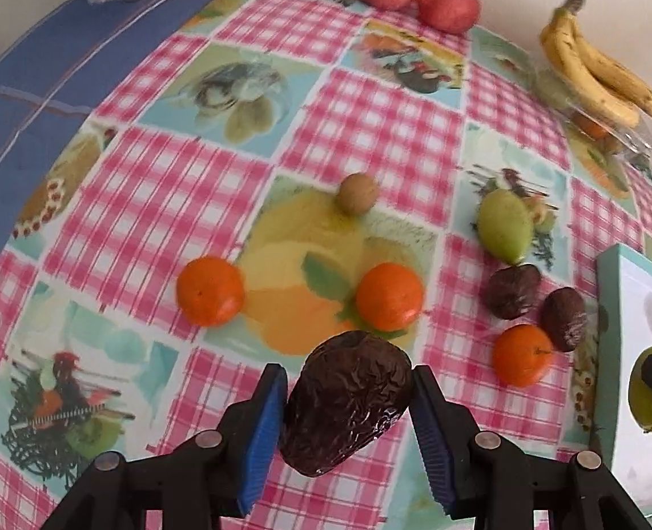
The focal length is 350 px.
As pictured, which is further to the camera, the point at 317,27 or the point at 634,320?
the point at 317,27

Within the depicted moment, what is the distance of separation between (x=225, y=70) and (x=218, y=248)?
0.548 feet

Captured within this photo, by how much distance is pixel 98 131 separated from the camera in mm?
217

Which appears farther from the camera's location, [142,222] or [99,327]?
[142,222]

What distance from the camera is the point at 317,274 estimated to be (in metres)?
0.202

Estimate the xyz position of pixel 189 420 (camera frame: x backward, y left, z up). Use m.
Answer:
(-0.159, 0.071, -0.079)

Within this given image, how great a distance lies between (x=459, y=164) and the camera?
0.838 feet

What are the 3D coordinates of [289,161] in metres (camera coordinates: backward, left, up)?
(-0.229, 0.025, 0.069)

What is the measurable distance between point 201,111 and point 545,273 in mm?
289

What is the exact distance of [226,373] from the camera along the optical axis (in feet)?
0.567

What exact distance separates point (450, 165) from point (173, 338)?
0.748ft

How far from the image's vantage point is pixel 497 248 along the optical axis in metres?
0.208

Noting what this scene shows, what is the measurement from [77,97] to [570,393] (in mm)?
469

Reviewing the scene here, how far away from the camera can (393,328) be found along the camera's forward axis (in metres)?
0.180

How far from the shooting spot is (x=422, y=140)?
0.843ft

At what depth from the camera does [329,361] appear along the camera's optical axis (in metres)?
0.105

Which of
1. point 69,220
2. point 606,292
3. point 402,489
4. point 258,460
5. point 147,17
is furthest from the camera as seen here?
point 147,17

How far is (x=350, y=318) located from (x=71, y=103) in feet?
0.978

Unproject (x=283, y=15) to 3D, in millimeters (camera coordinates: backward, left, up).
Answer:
(-298, 48, 261)

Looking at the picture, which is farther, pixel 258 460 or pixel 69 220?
pixel 69 220

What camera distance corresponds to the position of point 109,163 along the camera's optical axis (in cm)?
20.9

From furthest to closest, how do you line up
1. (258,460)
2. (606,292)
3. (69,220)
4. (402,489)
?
(606,292), (69,220), (402,489), (258,460)

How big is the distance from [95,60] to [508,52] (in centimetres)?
49.4
